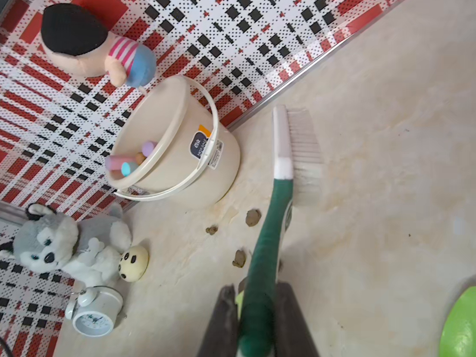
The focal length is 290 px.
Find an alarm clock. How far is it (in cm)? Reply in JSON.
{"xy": [93, 308], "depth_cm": 55.0}
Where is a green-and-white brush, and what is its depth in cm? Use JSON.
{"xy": [298, 158], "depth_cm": 16.1}
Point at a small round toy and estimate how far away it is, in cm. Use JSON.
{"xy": [134, 262], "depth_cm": 61.5}
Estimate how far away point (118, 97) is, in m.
0.652
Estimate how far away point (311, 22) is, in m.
0.594
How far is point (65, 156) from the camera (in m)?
0.740
